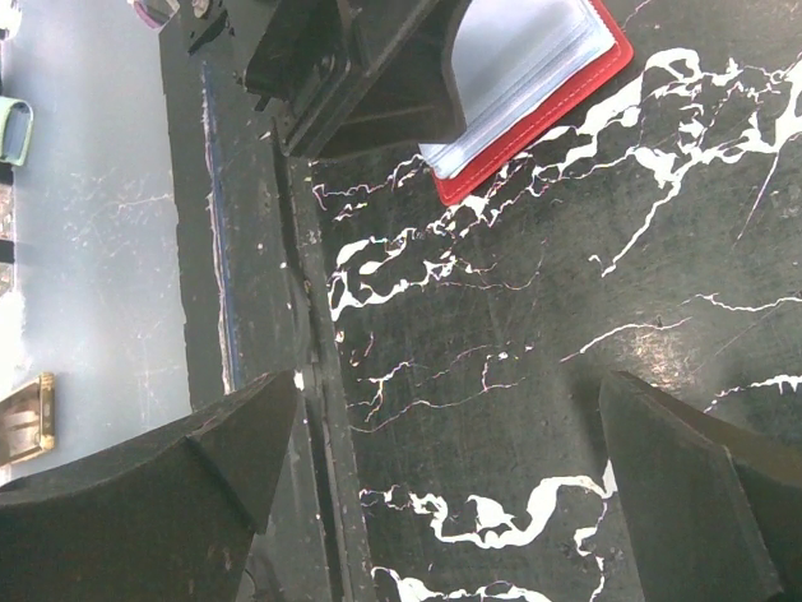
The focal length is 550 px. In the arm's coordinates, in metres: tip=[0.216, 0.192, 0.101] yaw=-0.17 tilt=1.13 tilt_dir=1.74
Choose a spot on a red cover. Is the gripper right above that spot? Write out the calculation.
Red cover: at (589, 79)
Where the gripper would land: (577, 385)
Offset right in the image ≈ 0.016 m
Offset up in the image ≈ 0.122 m
Image right, in the arm's axes = (cos(yaw), sin(yaw)) = (cos(-0.17), sin(-0.17)) = (0.986, -0.169)
Image up, in the arm's axes = (-sin(yaw), cos(yaw)) = (0.169, 0.986)
Move = offset right × image right + offset up × image up = 0.016 × (0.986, -0.169) + 0.122 × (0.169, 0.986) = (0.036, 0.118) m
New position = tip + move = (0.216, 0.192) + (0.036, 0.118) = (0.252, 0.310) m
Length of the move = √(0.036² + 0.118²) = 0.123 m
Lined up (within 0.02 m)? 0.123 ≥ 0.02, so no
